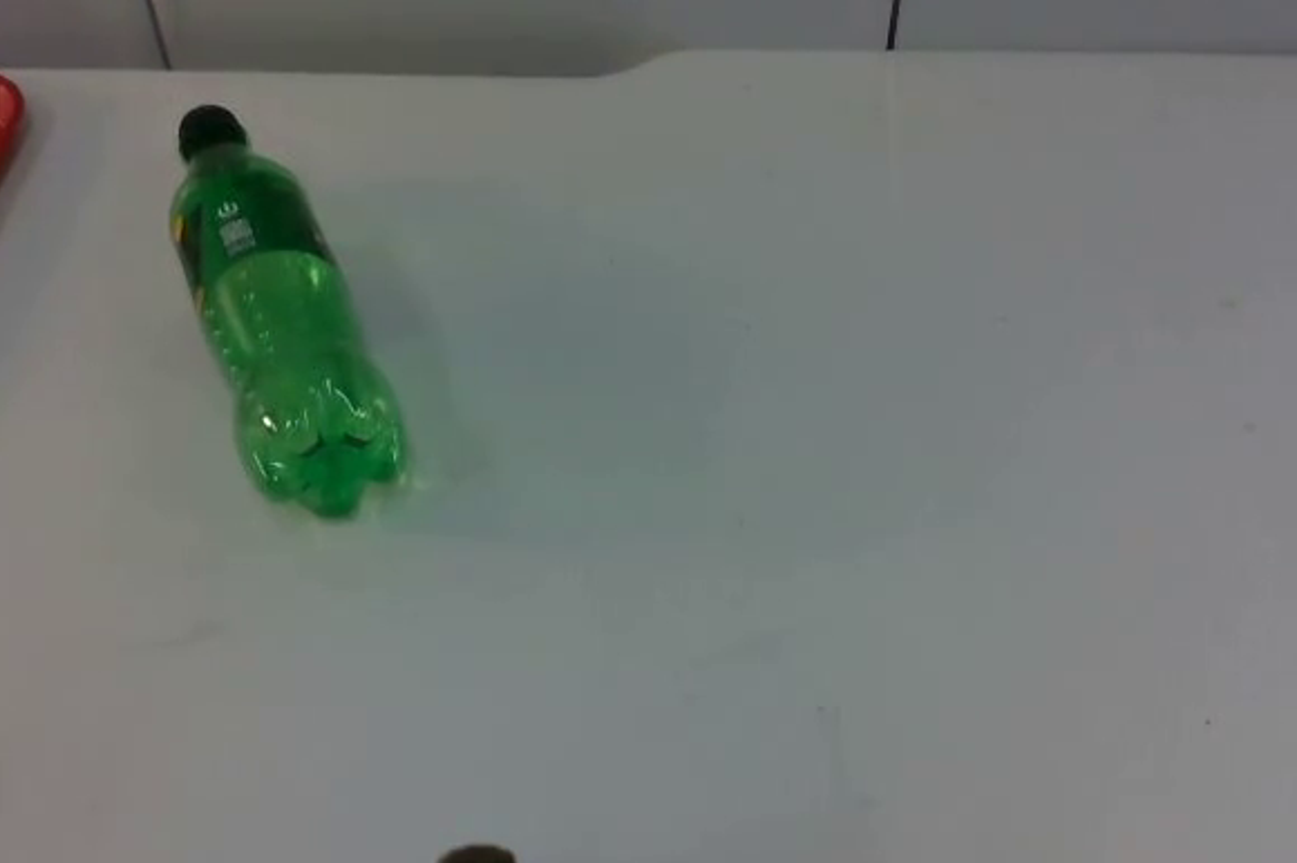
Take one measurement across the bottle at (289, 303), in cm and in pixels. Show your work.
True size ≈ 5.9 cm
Endpoints: (206, 339), (344, 280)
Size in the image = sqrt((344 - 206)^2 + (339 - 280)^2) = 150 px
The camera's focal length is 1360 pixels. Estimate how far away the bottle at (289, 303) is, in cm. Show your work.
Depth = focal length * true size / size in the image = 1360 * 5.9 / 150 = 53.5 cm
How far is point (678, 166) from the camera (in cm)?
67.0
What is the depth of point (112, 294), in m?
0.621
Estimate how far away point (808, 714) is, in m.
0.465
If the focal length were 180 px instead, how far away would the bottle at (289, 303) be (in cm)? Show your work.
Depth = focal length * true size / size in the image = 180 * 5.9 / 150 = 7.1 cm
